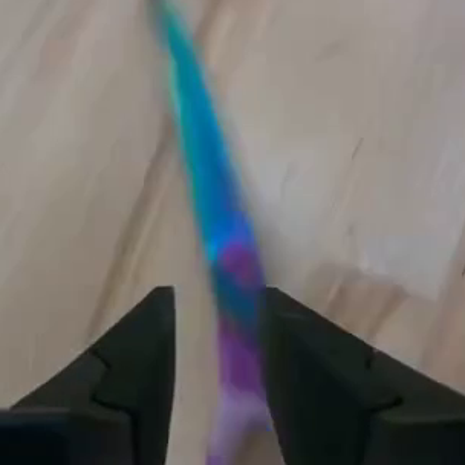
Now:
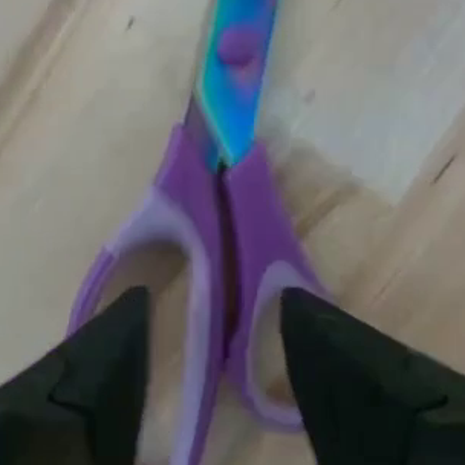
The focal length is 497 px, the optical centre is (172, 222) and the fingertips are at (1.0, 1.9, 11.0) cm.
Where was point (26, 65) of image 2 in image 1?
[131, 240]
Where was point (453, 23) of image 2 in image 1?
[444, 152]
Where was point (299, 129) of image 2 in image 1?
[347, 256]
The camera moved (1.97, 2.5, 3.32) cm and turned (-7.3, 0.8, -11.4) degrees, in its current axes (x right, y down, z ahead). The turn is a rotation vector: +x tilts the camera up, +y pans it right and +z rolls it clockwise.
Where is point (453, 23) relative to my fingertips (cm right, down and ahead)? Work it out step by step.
Same point in image 1: (444, 152)
Lens distortion: small
Corrected for the turn = (444, 152) rotated by (7.3, -0.8, 11.4) degrees = (455, 143)
Shift in y = 143 - 23 = 120 px
Pixels from centre = 143 - 222 = -79 px
Depth = (focal length * move down - pixels from centre * move ahead) / shift = (497 * 2.5 - (-79) * 3.32) / 120 = (1242.5 - (-262.28)) / 120 = 1504.78 / 120 = 12.5 cm
Right of the camera ~ 7.2 cm
Down from the camera ~ -5.1 cm
From the fingertips = (right, down, depth) - fingertips = (7.2, -5.1, 12.5) - (1.0, 1.9, 11.0) = (6.2, -7.0, 1.5) cm
Would closing now pinch that exact spot? no
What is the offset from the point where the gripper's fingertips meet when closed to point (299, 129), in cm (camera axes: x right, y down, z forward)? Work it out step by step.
Same point in image 1: (347, 256)
Lens distortion: small
Corrected for the turn = (347, 256) rotated by (7.3, -0.8, 11.4) degrees = (335, 226)
Shift in y = 226 - 129 = 97 px
Pixels from centre = 226 - 222 = 4 px
Depth = (focal length * move down - pixels from centre * move ahead) / shift = (497 * 2.5 - 4 * 3.32) / 97 = (1242.5 - 13.28) / 97 = 1229.22 / 97 = 12.7 cm
Right of the camera = (x - centre x) * depth / focal length = (299 - 172) * 12.7 / 497 = 3.2 cm
Down from the camera = (y - centre y) * depth / focal length = (129 - 222) * 12.7 / 497 = -2.4 cm
From the fingertips = (right, down, depth) - fingertips = (3.2, -2.4, 12.7) - (1.0, 1.9, 11.0) = (2.2, -4.3, 1.7) cm
Would closing now pinch that exact spot? no
